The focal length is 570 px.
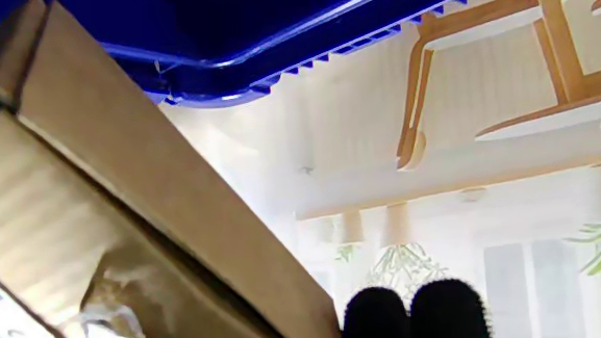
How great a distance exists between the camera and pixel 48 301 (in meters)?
0.089

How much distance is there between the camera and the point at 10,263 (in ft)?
0.277

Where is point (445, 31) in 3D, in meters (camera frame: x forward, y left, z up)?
(0.703, -0.162, 0.154)

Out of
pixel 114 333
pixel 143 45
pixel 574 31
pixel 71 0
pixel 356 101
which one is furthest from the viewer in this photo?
pixel 356 101

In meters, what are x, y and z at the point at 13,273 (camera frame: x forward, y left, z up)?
(0.085, 0.046, -0.017)

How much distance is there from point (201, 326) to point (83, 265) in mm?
24

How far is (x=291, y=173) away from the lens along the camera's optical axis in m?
0.750

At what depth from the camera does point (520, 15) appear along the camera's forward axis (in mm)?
654

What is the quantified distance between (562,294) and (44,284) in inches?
21.57

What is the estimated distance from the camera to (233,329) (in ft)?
0.325

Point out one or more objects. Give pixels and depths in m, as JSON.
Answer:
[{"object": "package", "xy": [120, 227], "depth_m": 0.085}]

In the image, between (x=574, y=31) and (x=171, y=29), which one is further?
(x=574, y=31)

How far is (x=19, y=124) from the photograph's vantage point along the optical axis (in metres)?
0.076

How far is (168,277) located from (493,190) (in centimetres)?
56.5

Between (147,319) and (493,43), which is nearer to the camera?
(147,319)

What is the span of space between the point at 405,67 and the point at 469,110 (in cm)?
10.0

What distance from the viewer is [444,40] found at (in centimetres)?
70.2

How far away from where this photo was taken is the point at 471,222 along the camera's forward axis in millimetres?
614
